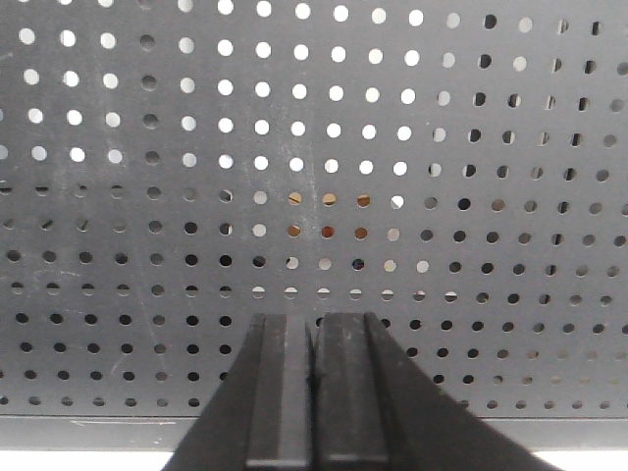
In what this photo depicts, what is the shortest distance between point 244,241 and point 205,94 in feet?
0.23

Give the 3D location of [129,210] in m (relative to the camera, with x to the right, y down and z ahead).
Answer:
(-0.084, -0.005, 0.222)

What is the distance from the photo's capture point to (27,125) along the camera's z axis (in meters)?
0.21

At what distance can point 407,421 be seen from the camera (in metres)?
0.07

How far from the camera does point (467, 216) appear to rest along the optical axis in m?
0.23

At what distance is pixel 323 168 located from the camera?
221 millimetres

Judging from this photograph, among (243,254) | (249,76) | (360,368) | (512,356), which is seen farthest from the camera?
(512,356)

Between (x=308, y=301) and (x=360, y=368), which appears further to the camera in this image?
(x=308, y=301)

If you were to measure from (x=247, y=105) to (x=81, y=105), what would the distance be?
70 mm

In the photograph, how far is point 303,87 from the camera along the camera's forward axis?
0.21 meters

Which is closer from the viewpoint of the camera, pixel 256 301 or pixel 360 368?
pixel 360 368

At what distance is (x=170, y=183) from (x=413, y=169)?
0.363 feet

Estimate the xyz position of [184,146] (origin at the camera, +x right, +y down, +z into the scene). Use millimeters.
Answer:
(-57, -33, 215)

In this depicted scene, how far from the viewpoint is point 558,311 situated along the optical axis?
0.833 ft

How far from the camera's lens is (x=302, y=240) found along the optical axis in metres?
0.23

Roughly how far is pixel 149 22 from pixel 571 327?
0.25m

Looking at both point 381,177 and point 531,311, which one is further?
point 531,311

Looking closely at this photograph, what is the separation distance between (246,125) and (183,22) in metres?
0.05

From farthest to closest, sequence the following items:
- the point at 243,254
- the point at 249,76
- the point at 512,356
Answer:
the point at 512,356
the point at 243,254
the point at 249,76

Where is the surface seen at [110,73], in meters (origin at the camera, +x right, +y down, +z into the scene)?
(-0.085, -0.062, 0.206)

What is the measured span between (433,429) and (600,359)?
0.24m

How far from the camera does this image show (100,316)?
236 millimetres

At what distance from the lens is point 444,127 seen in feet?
0.72
